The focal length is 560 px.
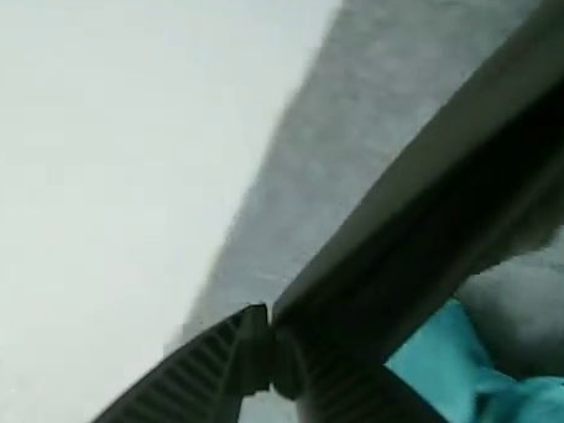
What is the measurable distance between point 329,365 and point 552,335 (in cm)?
23.7

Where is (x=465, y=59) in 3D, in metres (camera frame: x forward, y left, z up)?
(0.341, -0.112, 0.093)

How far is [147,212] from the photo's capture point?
1.505ft

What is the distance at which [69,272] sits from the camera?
45.2cm

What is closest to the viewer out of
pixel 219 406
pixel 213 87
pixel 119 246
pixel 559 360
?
pixel 219 406

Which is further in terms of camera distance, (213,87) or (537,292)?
(213,87)

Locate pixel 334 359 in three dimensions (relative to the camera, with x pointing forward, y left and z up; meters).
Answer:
(0.108, -0.010, -0.029)

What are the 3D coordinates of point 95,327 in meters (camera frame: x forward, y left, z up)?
(0.507, 0.167, -0.104)

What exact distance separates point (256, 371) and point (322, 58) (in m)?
0.352

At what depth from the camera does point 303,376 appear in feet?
0.345

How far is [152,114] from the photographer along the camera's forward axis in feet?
1.339

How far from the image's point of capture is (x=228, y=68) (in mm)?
418

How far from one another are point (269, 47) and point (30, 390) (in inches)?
14.37

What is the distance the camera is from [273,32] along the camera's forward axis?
1.383 ft

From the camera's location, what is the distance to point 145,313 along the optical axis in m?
0.531

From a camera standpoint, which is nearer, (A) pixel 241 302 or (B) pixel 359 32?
(B) pixel 359 32

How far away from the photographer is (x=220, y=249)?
52.4 centimetres

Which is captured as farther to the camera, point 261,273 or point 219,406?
point 261,273

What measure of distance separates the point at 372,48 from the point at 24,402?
16.91 inches

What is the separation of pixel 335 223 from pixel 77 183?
0.190 metres

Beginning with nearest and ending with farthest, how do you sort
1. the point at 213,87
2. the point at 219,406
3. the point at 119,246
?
the point at 219,406, the point at 213,87, the point at 119,246

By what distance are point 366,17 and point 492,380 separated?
0.262 metres

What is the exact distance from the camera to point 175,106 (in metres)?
0.414
